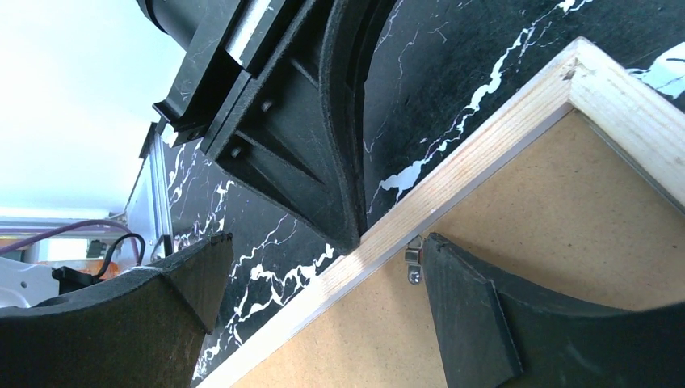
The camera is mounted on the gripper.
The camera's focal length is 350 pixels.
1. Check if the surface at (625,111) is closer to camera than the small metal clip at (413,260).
Yes
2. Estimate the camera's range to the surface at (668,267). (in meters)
About 0.098 m
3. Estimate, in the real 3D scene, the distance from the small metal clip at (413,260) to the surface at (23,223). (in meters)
About 0.769 m
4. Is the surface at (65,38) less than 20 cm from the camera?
No
